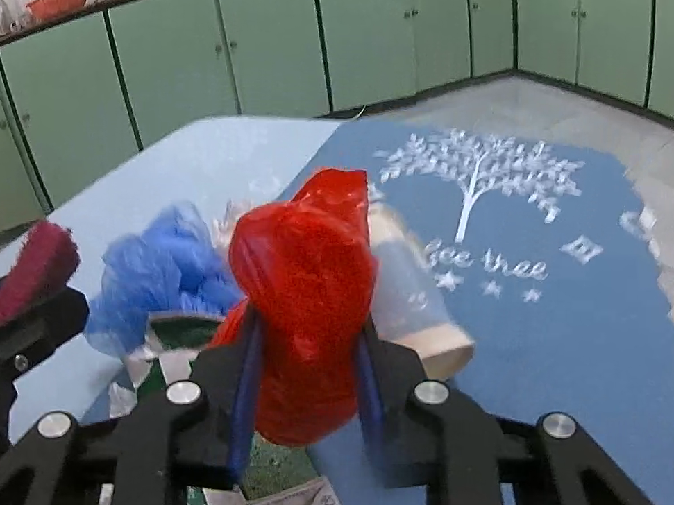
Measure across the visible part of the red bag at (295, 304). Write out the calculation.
Physical span ≈ 3.3 cm
Edges: (244, 298), (369, 315)
Span in pixels = √((369 − 244)² + (315 − 298)²) = 126 px
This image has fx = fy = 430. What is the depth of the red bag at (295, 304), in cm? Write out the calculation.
Distance = focal length × physical span / span in pixels = 430 × 3.3 / 126 = 11.3 cm
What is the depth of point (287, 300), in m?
0.104
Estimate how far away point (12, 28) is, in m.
1.268
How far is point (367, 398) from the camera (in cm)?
7.9
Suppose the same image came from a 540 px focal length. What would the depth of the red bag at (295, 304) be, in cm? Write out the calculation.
Distance = focal length × physical span / span in pixels = 540 × 3.3 / 126 = 14.1 cm
